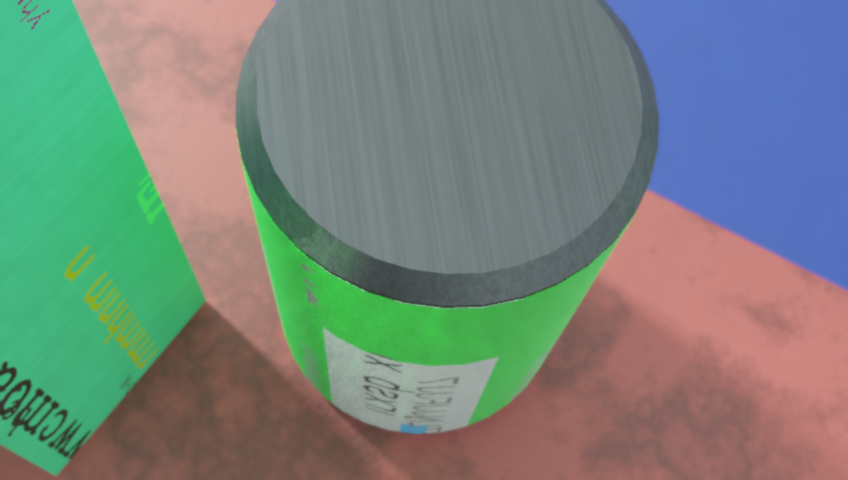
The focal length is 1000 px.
The camera is separated from the can at 439,189 by 16.4 cm.
As for point 440,227 and point 354,344, the farther away is point 354,344.
Of the two, point 799,2 and point 155,205, the farther is point 799,2.
Comparing point 623,100 with point 363,373, the object at greater depth is point 363,373.
Measured in 3D, the distance from point 363,373 to the can at 439,189 is 6.1 cm.
Point 43,172 has a depth from the camera of 16.4 cm.
